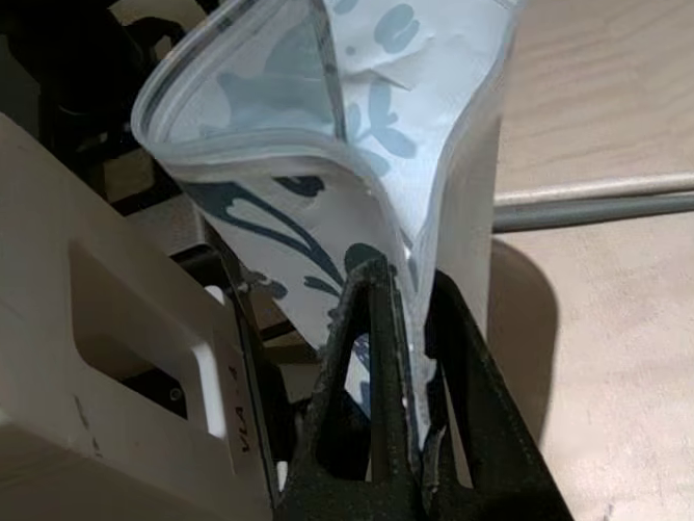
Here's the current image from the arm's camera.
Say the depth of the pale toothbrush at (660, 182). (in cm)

29.9cm

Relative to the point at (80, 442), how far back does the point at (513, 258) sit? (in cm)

6.2cm

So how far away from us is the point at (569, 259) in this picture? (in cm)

30.1cm

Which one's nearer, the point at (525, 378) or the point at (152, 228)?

the point at (525, 378)

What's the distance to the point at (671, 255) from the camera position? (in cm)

28.5cm

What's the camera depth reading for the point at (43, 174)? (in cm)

29.5cm

